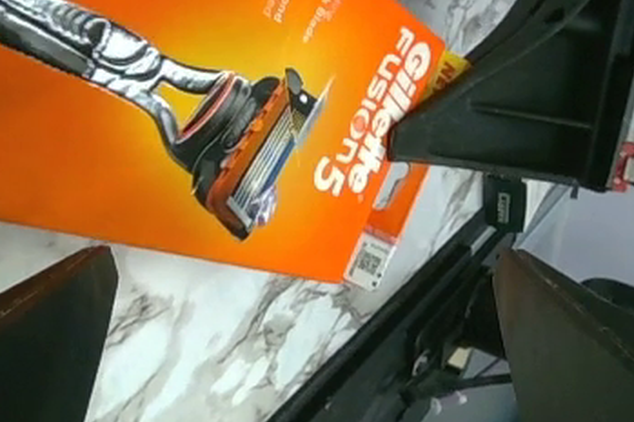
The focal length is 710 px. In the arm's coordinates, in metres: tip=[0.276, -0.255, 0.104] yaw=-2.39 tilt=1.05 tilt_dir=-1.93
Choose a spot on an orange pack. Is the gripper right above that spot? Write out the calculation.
Orange pack: at (93, 39)
Where the gripper would land: (110, 193)
Error right in the picture ≈ 0.002 m
Error up in the picture ≈ 0.038 m
Picture right, in the arm's axes = (cos(yaw), sin(yaw)) = (cos(-2.39), sin(-2.39)) = (-0.731, -0.683)
Picture up, in the arm's axes = (-sin(yaw), cos(yaw)) = (0.683, -0.731)
Move = error right * picture right + error up * picture up = 0.002 * (-0.731, -0.683) + 0.038 * (0.683, -0.731) = (0.024, -0.029) m
Goal = tip + move = (0.276, -0.255) + (0.024, -0.029) = (0.300, -0.284) m
Distance to move = sqrt(0.024^2 + (-0.029)^2) = 0.038 m
Lined up (within 0.02 m)? 0.038 >= 0.02, so no
